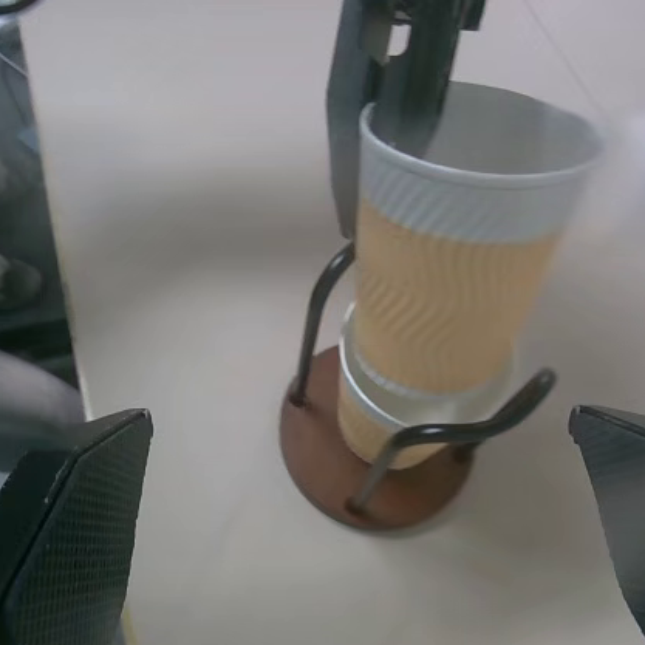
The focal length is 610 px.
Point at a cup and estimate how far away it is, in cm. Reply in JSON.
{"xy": [461, 225], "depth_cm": 15.8}
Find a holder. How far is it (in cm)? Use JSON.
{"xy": [365, 495], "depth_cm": 29.3}
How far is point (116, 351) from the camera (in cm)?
33.5
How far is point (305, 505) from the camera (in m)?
0.305
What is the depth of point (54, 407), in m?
0.531
